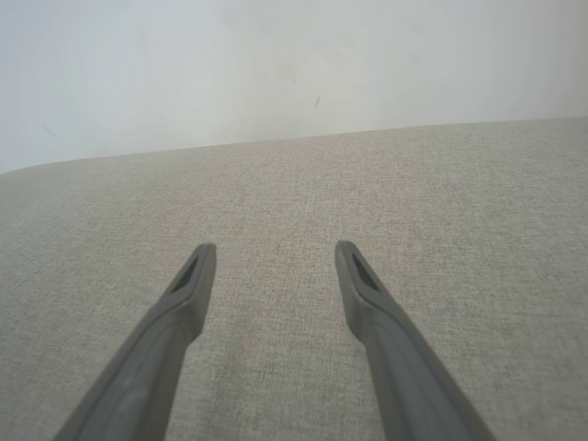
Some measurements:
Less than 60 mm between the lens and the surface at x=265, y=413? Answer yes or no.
No
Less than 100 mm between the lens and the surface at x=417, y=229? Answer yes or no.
No
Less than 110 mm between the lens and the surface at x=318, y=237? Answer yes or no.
No
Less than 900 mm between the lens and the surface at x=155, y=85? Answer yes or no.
Yes
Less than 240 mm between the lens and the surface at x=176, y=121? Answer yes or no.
No
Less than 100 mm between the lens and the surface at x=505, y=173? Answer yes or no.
No
